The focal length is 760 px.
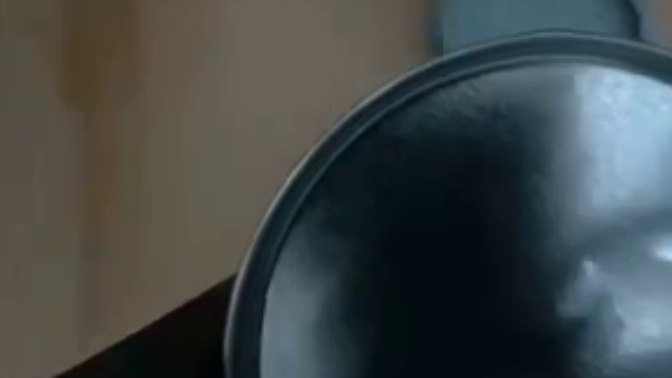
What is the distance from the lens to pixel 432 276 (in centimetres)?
7.8

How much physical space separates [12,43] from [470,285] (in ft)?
0.66

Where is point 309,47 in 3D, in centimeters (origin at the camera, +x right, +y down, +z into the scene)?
(-0.7, -4.4, 24.2)

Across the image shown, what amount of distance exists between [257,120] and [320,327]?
16.8 centimetres

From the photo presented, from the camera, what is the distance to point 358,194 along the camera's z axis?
0.264 ft

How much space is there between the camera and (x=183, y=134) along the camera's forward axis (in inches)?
9.50

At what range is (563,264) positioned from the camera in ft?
0.24

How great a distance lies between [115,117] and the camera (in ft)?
0.79

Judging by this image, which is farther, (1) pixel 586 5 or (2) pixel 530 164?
(1) pixel 586 5

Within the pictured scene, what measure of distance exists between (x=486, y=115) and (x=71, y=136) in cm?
18.6

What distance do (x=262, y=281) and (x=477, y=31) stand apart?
15.6cm

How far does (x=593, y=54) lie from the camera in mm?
77

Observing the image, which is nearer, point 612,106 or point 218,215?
point 612,106

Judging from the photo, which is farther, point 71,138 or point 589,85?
point 71,138

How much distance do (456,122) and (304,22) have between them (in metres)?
0.17

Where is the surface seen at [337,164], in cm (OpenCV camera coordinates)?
(0.0, -0.3, 8.1)

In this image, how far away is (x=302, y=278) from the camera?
8.0 centimetres

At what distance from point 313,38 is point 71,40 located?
0.07 m

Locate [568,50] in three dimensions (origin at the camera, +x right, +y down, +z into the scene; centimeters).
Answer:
(2.5, -1.5, 7.8)

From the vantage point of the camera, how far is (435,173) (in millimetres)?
79

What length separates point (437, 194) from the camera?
0.08 m
